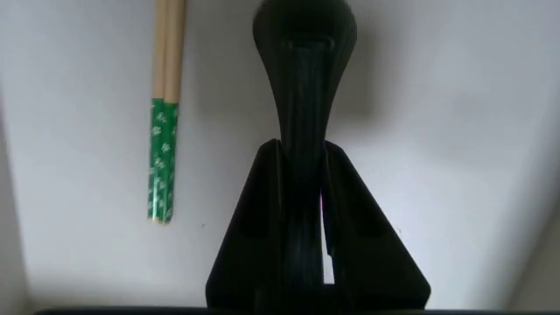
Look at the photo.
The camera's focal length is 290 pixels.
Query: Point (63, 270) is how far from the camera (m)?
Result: Depth: 0.196 m.
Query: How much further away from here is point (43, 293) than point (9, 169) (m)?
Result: Just about 0.027 m.
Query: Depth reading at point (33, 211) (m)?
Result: Somewhere near 0.185 m.
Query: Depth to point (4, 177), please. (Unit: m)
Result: Roughly 0.176 m.
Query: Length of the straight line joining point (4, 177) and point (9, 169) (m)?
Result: Straight line: 0.005 m.
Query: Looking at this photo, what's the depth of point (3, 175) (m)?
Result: It's about 0.176 m away.
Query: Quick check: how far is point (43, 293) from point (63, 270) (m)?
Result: Around 0.030 m.
